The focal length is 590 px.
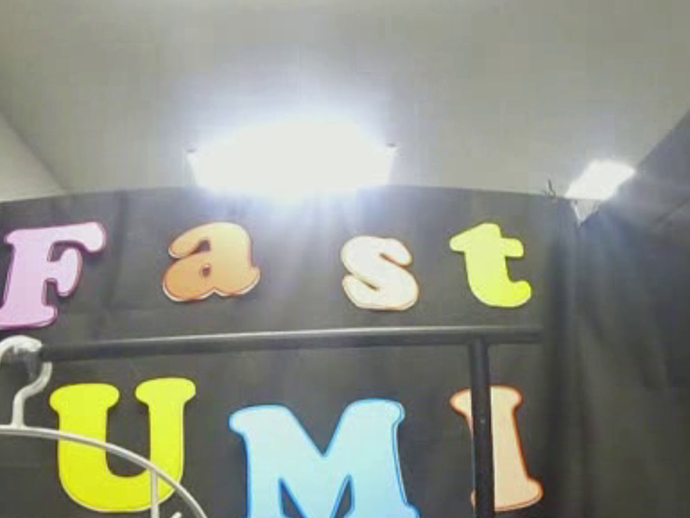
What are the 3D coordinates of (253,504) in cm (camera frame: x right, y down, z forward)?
(-17.4, 51.4, 97.4)

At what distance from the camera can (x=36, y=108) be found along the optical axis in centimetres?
253.0

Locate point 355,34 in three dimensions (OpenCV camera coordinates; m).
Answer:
(0.051, -1.129, 2.343)

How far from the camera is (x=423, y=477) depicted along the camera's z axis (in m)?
1.037

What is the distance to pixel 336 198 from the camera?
1.532 m

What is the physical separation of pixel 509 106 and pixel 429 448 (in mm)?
2271

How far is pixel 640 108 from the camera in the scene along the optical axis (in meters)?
2.682

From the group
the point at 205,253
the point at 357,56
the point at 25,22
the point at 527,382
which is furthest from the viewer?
the point at 357,56

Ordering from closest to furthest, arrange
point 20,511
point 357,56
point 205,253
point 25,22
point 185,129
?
point 20,511
point 205,253
point 25,22
point 357,56
point 185,129

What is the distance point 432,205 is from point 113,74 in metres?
1.774

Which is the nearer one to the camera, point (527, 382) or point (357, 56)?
point (527, 382)

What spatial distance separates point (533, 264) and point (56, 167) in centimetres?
274.3

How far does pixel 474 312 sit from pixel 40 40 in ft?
7.191

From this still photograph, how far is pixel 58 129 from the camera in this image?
2.731 m

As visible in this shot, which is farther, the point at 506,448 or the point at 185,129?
the point at 185,129

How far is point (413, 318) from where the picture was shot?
129.4cm

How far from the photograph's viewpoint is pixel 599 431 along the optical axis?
107.7 centimetres

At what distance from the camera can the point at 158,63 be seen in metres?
2.415

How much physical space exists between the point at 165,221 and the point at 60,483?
77.2 cm

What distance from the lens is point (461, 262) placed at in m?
1.423

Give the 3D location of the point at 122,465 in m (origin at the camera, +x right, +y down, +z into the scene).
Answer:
(-0.456, 0.451, 1.030)

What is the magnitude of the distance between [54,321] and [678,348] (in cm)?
131.9

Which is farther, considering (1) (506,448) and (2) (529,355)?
(2) (529,355)
